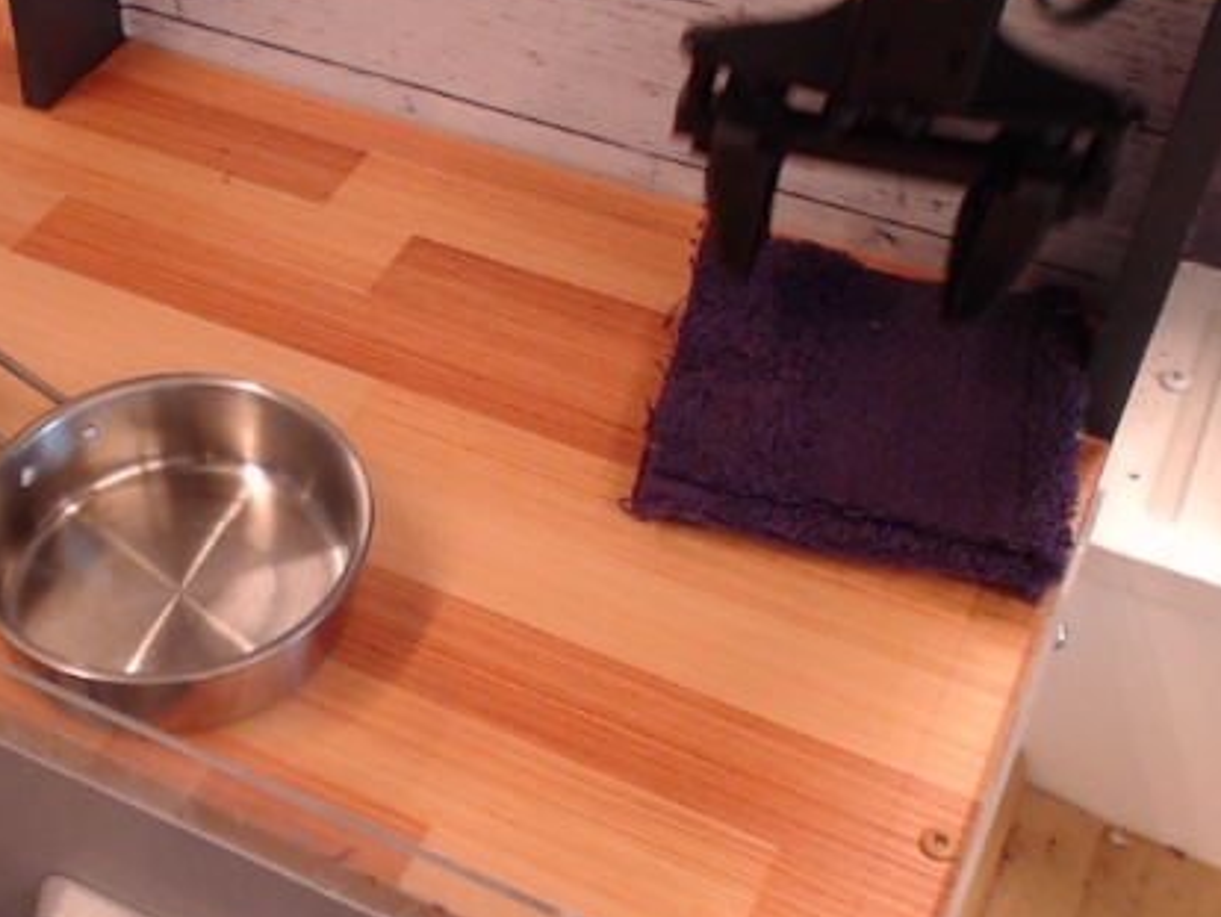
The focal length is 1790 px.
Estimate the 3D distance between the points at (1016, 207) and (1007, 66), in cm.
3.3
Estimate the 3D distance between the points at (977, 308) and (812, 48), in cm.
7.9
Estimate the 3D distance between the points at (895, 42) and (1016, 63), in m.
0.040
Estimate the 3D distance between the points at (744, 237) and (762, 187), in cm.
1.8
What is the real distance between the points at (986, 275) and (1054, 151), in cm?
3.5
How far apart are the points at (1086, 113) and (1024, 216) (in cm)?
2.7
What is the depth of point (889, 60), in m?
0.400
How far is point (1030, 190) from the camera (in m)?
0.412
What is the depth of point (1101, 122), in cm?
40.4
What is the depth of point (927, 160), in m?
0.425
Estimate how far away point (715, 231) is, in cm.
45.1
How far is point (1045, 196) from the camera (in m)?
0.412
